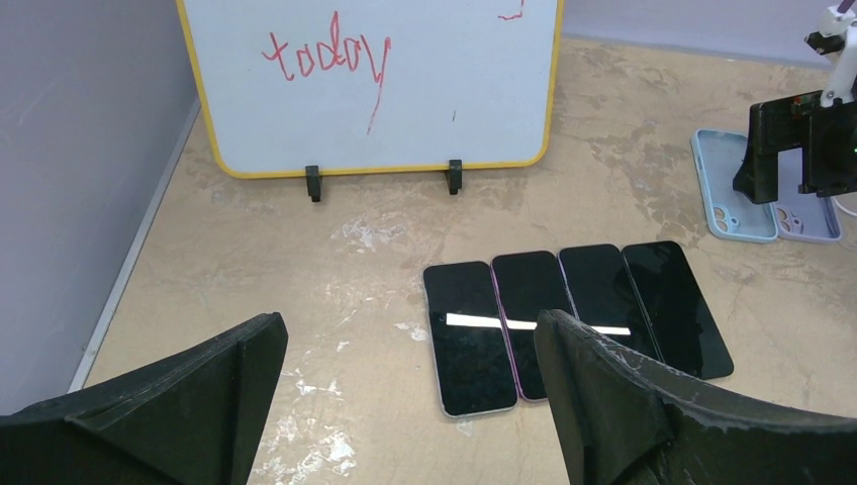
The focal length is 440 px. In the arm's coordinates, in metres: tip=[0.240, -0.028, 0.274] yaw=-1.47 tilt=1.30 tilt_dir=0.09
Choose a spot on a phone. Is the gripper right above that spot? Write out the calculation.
Phone: at (468, 341)
Going straight down, the gripper lands at: (407, 408)
Error right in the image ≈ 0.055 m
Error up in the image ≈ 0.060 m
Image right, in the arm's axes = (cos(yaw), sin(yaw)) = (cos(-1.47), sin(-1.47)) = (0.101, -0.995)
Image up, in the arm's axes = (-sin(yaw), cos(yaw)) = (0.995, 0.101)
Move = error right * image right + error up * image up = 0.055 * (0.101, -0.995) + 0.060 * (0.995, 0.101) = (0.065, -0.049) m
Goal = tip + move = (0.240, -0.028) + (0.065, -0.049) = (0.305, -0.077) m
Length of the move = sqrt(0.065^2 + (-0.049)^2) = 0.081 m
Lined up (within 0.02 m)? 0.081 >= 0.02, so no
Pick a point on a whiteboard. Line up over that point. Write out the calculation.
Whiteboard: at (352, 86)
Going straight down, the gripper lands at: (407, 408)
Error right in the image ≈ -0.063 m
Error up in the image ≈ 0.282 m
Image right, in the arm's axes = (cos(yaw), sin(yaw)) = (cos(-1.47), sin(-1.47)) = (0.101, -0.995)
Image up, in the arm's axes = (-sin(yaw), cos(yaw)) = (0.995, 0.101)
Move = error right * image right + error up * image up = -0.063 * (0.101, -0.995) + 0.282 * (0.995, 0.101) = (0.274, 0.091) m
Goal = tip + move = (0.240, -0.028) + (0.274, 0.091) = (0.514, 0.063) m
Length of the move = sqrt(0.274^2 + 0.091^2) = 0.289 m
Lined up already (within 0.02 m)? 0.289 >= 0.02, so no
